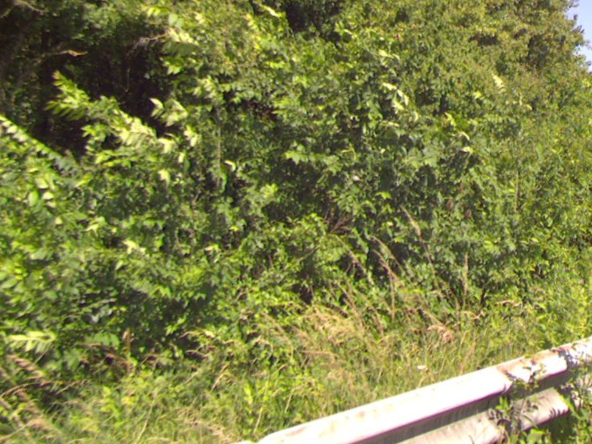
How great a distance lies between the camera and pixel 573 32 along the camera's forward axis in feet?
69.6

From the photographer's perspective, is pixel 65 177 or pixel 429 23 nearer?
pixel 65 177

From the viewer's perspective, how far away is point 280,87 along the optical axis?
7652 millimetres

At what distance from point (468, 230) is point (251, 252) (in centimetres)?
302

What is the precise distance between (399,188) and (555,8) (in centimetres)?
1556

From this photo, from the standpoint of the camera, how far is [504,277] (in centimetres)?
818

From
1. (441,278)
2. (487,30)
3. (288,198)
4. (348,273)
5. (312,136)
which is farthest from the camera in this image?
(487,30)

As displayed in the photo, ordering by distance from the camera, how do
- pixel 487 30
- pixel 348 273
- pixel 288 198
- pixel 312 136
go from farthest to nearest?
pixel 487 30 > pixel 288 198 > pixel 312 136 > pixel 348 273

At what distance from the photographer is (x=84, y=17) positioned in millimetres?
8236

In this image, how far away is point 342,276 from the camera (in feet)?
22.6

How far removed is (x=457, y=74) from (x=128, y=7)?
468cm

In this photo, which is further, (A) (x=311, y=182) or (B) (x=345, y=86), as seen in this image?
(A) (x=311, y=182)

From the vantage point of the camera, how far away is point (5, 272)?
5657 mm

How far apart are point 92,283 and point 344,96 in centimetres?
245

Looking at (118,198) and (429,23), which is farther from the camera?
(429,23)

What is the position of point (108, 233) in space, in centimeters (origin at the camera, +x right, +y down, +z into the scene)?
(-142, 8, 671)

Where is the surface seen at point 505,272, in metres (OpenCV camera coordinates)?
(2.09, 0.49, 8.18)

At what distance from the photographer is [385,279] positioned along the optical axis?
7434mm

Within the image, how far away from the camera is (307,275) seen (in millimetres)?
6962

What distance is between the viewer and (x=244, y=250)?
661 centimetres

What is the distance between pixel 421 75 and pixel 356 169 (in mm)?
2466

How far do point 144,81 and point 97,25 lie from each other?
115 inches

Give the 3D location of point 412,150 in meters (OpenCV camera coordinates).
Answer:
(0.97, -0.56, 6.82)
